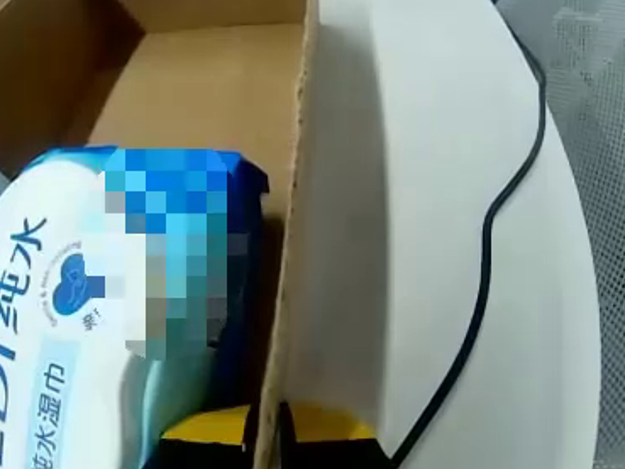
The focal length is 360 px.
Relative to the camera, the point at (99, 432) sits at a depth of 5.9 cm.
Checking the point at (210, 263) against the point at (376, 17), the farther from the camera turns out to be the point at (376, 17).
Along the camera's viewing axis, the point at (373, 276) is 13.8 cm out.
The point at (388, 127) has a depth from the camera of 16.8 cm.
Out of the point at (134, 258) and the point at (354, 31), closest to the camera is the point at (134, 258).
